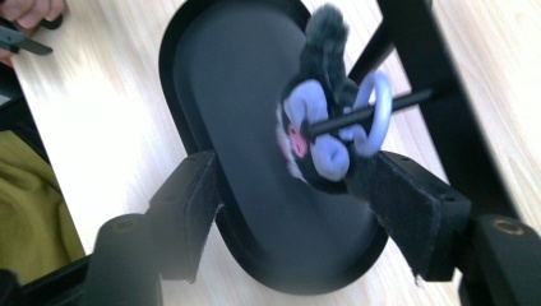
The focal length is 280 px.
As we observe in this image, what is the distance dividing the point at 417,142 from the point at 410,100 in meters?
0.202

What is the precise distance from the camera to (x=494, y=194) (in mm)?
74

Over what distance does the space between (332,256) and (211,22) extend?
26.2cm

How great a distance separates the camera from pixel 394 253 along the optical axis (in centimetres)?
26.4

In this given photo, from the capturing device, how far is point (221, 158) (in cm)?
27.9

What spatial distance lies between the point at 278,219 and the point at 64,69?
27.9 cm

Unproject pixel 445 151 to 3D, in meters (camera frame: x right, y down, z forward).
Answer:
(0.052, 0.000, 0.081)

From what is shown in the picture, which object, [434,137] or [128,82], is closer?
[434,137]

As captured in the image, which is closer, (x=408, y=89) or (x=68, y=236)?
(x=408, y=89)

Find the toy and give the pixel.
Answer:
(319, 135)

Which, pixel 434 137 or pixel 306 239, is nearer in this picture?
pixel 434 137

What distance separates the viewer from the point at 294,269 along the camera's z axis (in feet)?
0.879

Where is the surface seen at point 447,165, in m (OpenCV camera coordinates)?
(0.051, 0.004, 0.079)

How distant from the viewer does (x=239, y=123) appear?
0.278 m

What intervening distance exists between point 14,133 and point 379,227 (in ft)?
1.615

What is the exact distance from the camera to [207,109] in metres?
0.281

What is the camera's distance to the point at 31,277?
0.324 m

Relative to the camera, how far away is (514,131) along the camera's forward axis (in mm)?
258
